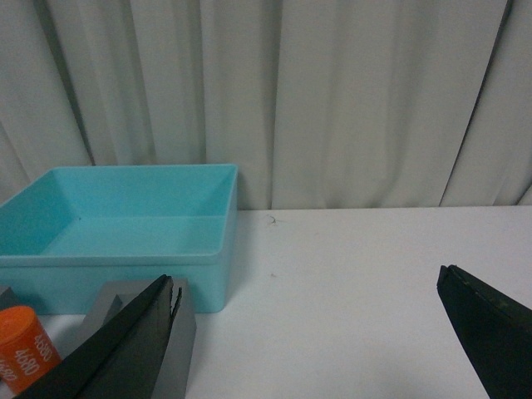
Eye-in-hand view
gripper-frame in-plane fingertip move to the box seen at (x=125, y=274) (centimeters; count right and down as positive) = [-16.8, 18.6]
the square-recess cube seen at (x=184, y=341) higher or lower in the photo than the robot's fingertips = lower
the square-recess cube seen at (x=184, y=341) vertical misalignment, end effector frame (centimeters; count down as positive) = 22.0
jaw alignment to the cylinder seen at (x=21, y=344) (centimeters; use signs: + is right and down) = [-23.2, 19.1]
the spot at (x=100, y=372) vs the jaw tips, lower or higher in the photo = lower
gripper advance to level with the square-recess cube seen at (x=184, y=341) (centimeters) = 14.4
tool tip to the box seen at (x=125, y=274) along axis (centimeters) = 20.5
